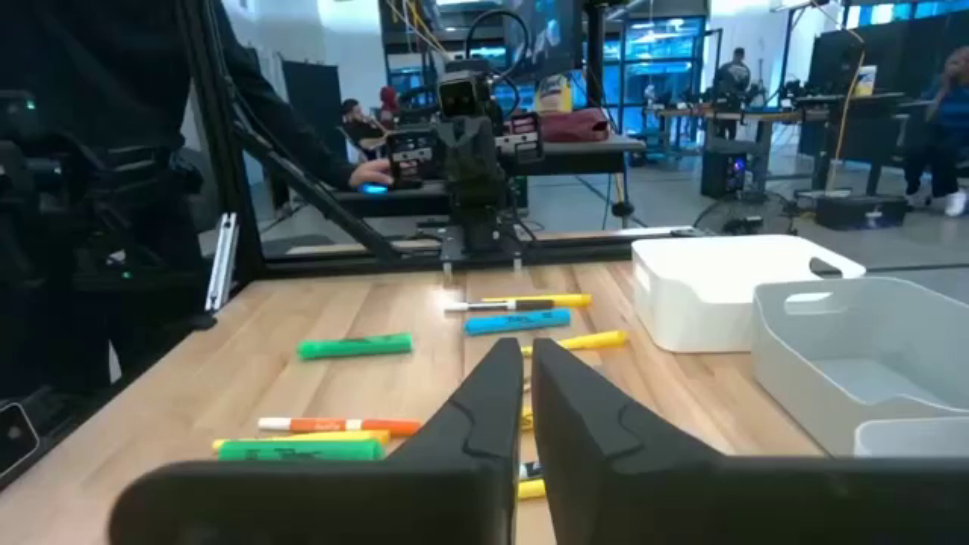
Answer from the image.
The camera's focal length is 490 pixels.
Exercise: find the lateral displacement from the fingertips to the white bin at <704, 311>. 201mm to the right
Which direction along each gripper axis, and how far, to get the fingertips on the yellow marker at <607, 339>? 120mm to the right, then 184mm down, then 355mm forward
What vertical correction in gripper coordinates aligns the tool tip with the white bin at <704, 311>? 138mm down
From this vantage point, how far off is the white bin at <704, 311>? 463mm
